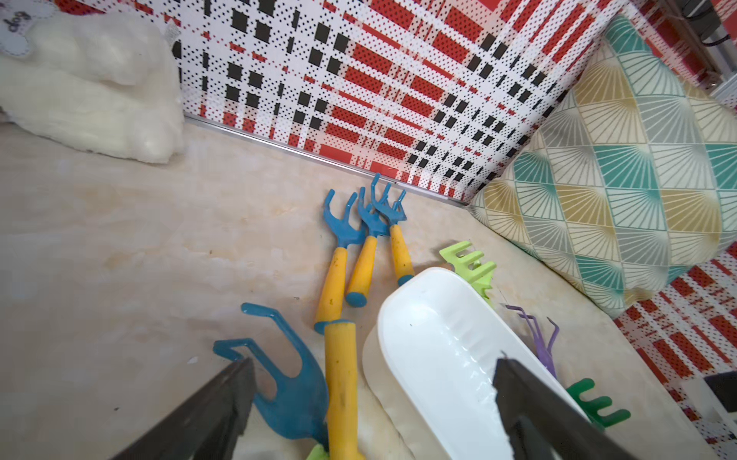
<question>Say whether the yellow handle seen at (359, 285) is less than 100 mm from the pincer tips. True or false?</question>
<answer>False.</answer>
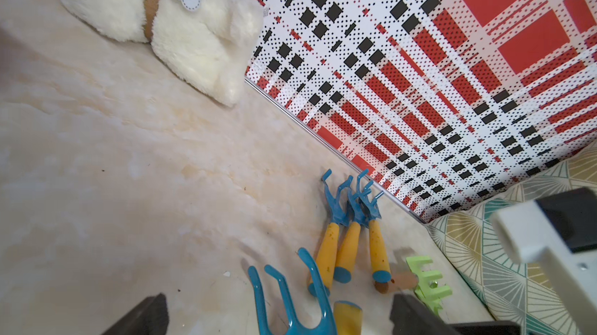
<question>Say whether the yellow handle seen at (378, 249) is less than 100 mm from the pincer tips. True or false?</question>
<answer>False.</answer>
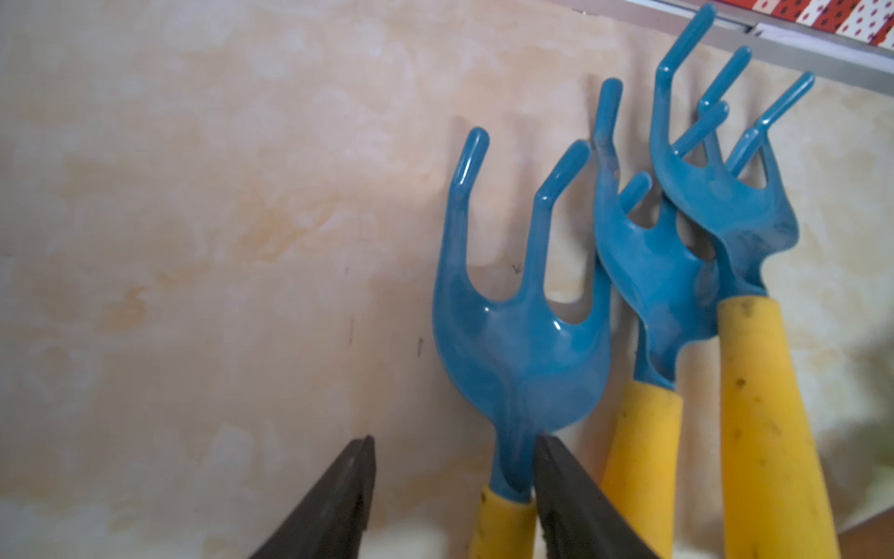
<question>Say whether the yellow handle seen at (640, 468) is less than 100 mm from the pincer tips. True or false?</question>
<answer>True.</answer>
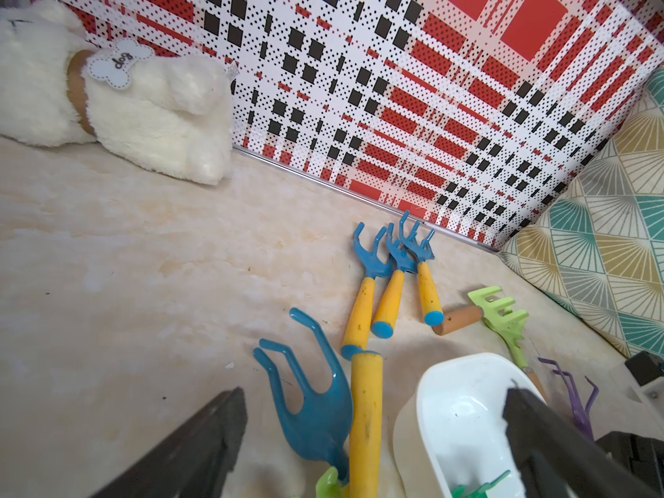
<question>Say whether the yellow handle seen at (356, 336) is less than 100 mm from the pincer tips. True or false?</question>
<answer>False.</answer>
